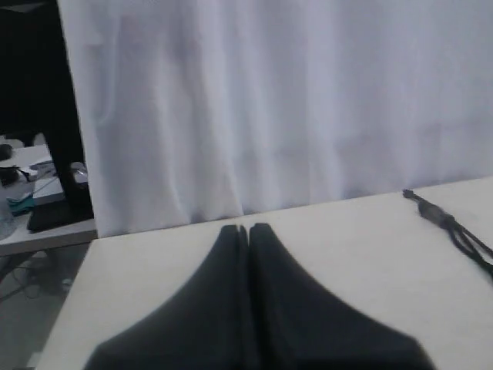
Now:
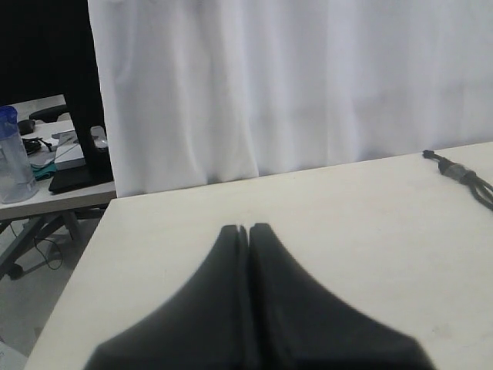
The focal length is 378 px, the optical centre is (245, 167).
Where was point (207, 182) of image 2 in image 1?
[191, 221]
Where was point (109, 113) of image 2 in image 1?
[90, 154]
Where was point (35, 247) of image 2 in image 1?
[9, 275]
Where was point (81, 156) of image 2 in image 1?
[60, 190]
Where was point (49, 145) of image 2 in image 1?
[27, 174]
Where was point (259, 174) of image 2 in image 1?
[244, 213]
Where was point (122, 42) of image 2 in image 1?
[105, 86]
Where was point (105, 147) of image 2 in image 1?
[85, 183]
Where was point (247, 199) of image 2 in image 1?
hidden
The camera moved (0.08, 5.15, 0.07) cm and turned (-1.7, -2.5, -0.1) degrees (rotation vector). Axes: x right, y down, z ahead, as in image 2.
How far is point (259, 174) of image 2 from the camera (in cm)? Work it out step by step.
Same point in image 1: (244, 213)
Lens distortion: small
Corrected for the turn = (244, 213) rotated by (1.7, 2.5, 0.1) degrees = (260, 202)
Shift in y = 202 − 174 = 28 px
Pixels from centre = 202 − 167 = 35 px
Depth = (focal length × move down − pixels from centre × move ahead) ÷ shift = (378 × 5.15 − 35 × 0.07) ÷ 28 = (1946.7 − 2.45) ÷ 28 = 1944.25 ÷ 28 = 69.4 cm
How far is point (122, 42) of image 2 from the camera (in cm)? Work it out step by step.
Same point in image 1: (105, 86)
Lens distortion: small
Corrected for the turn = (105, 86) rotated by (1.7, 2.5, 0.1) degrees = (123, 75)
Shift in y = 75 − 42 = 33 px
Pixels from centre = 75 − 167 = -92 px
Depth = (focal length × move down − pixels from centre × move ahead) ÷ shift = (378 × 5.15 − (-92) × 0.07) ÷ 33 = (1946.7 − (-6.44)) ÷ 33 = 1953.14 ÷ 33 = 59.2 cm
